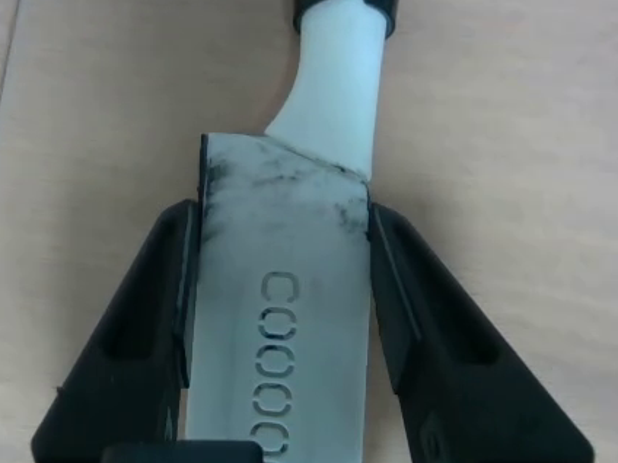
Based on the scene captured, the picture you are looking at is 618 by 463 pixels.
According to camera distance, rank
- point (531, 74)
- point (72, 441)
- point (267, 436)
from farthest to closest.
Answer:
1. point (531, 74)
2. point (267, 436)
3. point (72, 441)

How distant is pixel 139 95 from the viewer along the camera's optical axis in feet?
0.446

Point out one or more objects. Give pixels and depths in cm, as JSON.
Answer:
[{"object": "knife", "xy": [284, 246], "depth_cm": 11.8}]

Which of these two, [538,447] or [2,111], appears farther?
[2,111]

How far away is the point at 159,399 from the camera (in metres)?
0.070

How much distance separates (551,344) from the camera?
0.472ft

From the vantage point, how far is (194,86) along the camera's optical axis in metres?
0.138

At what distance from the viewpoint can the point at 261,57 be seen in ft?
0.463

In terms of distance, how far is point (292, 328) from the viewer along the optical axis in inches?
4.56

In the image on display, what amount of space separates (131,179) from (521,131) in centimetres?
11.6

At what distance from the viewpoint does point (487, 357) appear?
3.40 inches

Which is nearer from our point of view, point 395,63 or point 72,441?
point 72,441

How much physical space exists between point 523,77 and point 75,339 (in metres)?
0.154

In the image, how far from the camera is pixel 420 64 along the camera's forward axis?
148 millimetres

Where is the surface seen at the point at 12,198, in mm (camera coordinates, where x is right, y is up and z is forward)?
(-87, 10, 129)

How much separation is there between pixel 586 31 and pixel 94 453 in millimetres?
172

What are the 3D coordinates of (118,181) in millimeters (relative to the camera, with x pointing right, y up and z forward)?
(-56, 15, 134)

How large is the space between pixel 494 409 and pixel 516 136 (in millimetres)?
98
